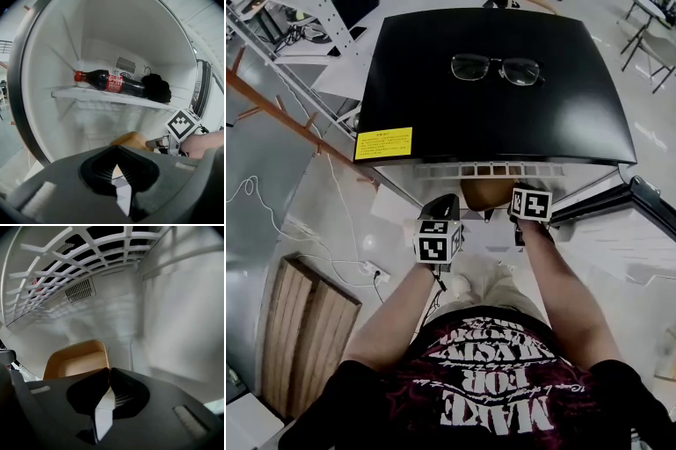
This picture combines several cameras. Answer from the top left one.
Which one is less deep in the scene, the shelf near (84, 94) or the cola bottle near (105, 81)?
The shelf
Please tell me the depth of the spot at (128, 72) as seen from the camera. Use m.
Approx. 0.25 m
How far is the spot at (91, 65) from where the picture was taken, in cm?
Approx. 19 cm
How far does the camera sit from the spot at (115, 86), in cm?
Approx. 18 cm
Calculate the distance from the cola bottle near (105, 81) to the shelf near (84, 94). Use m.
Approx. 0.11 m
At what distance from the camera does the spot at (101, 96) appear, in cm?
Approx. 8 cm
